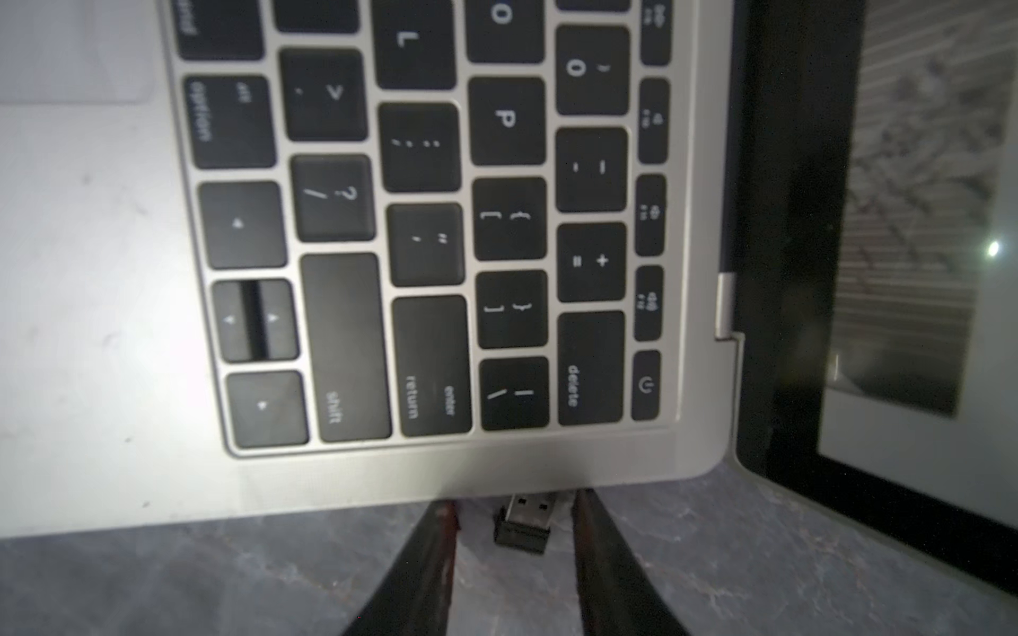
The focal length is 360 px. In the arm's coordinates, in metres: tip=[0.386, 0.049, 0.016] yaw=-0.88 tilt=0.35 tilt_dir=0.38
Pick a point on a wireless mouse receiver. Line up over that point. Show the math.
Wireless mouse receiver: at (524, 520)
Spot straight below the gripper: (513, 509)
Offset right in the image ≈ 0.003 m
Offset up in the image ≈ -0.004 m
Image right, in the arm's axes = (cos(yaw), sin(yaw)) = (cos(-0.88), sin(-0.88)) = (0.637, -0.771)
Image up, in the arm's axes = (-sin(yaw), cos(yaw)) = (0.771, 0.637)
Move = offset right × image right + offset up × image up = 0.003 × (0.637, -0.771) + (-0.004) × (0.771, 0.637) = (-0.001, -0.005) m
Goal = tip + move = (0.386, 0.049) + (-0.001, -0.005) = (0.385, 0.044) m
Distance to move = √((-0.001)² + (-0.005)²) = 0.005 m
Lined up already (within 0.02 m)? 0.005 < 0.02, so yes
